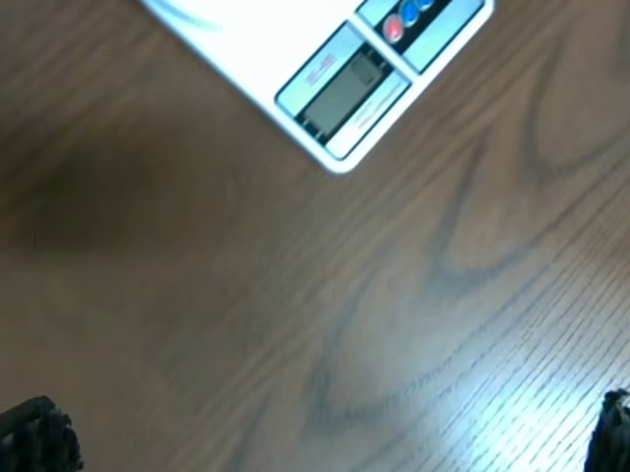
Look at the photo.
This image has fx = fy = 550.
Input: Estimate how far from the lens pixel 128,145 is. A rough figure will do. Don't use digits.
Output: three hundred forty-three millimetres
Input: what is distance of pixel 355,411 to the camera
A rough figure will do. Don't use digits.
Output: three hundred thirty millimetres
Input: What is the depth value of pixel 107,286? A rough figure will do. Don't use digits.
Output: three hundred thirty-four millimetres
